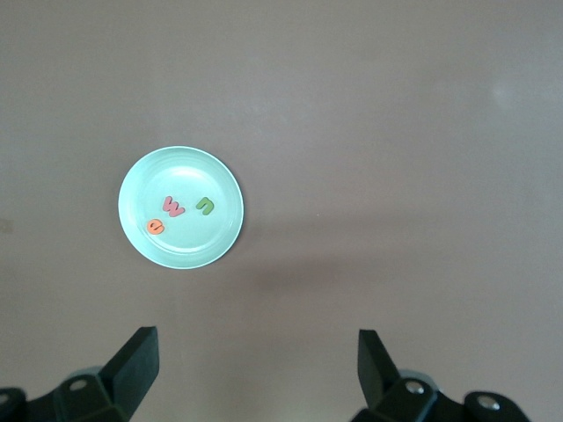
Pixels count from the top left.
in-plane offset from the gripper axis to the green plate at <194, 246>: left by 13.5 cm, down by 4.5 cm
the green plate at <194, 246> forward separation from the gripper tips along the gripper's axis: 40.7 cm
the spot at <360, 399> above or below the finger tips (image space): below
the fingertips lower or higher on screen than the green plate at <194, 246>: lower
